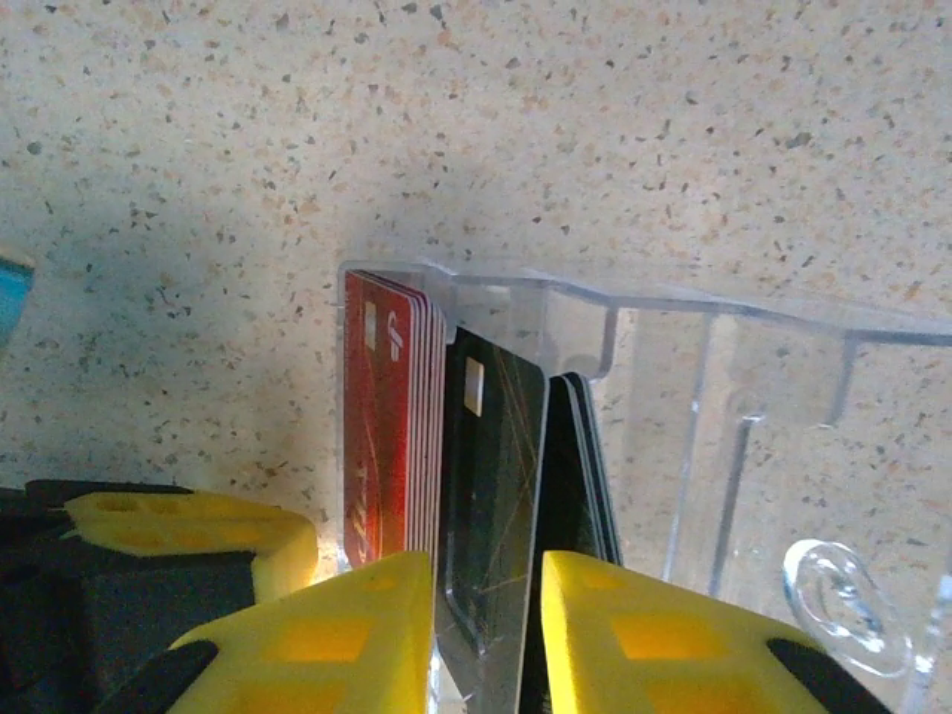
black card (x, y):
491,506
